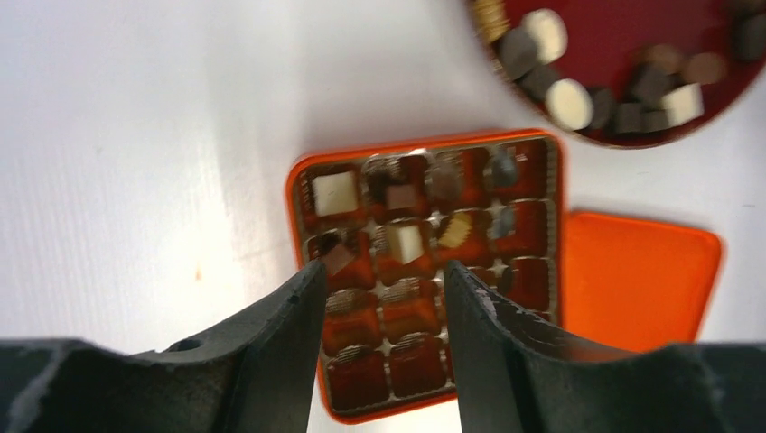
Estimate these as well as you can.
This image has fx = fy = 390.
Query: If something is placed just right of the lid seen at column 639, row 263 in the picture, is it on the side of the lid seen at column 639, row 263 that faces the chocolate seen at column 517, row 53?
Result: no
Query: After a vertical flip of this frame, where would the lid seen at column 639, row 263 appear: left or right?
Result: right
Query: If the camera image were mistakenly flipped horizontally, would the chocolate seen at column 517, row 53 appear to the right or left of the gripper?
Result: left
